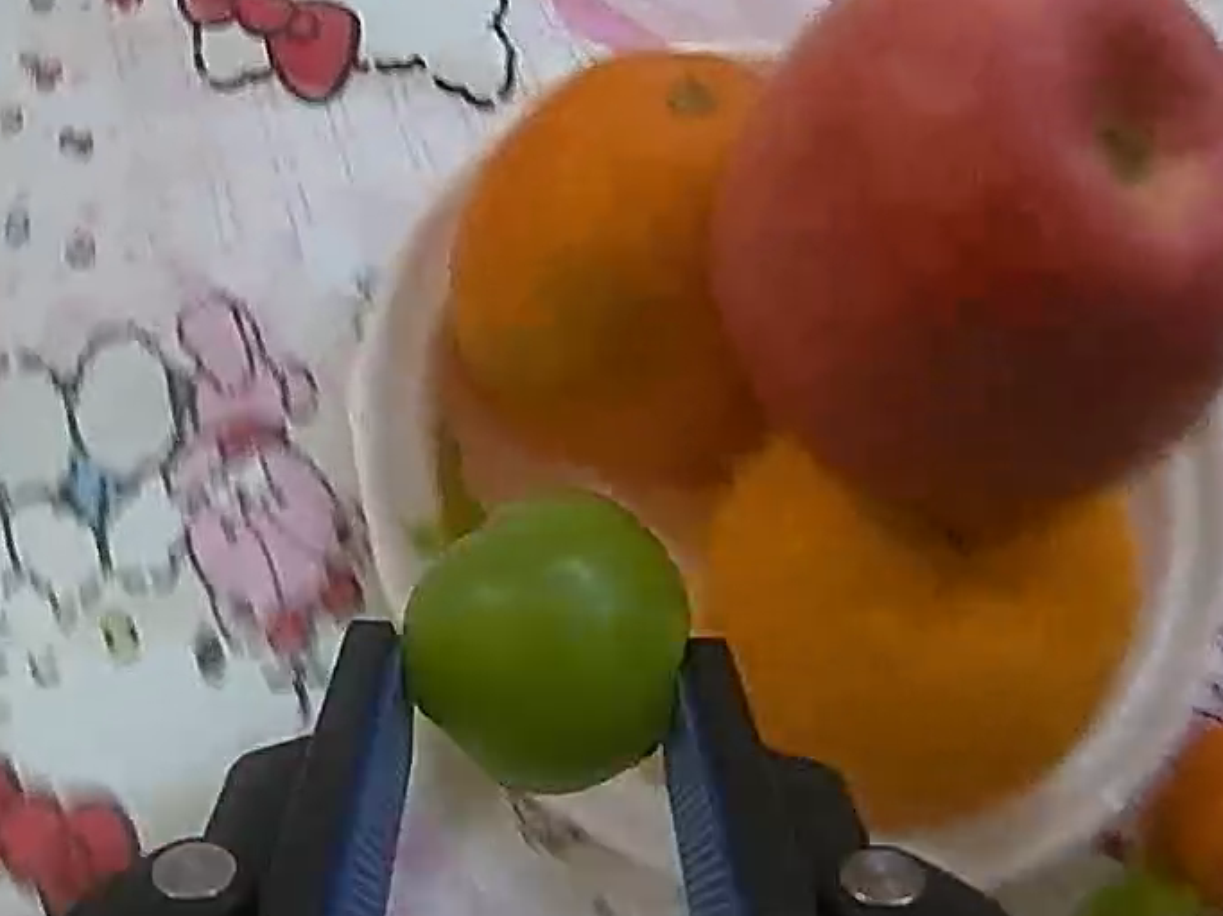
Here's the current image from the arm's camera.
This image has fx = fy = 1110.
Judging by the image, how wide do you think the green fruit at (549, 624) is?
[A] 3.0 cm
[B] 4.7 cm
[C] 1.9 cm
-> A
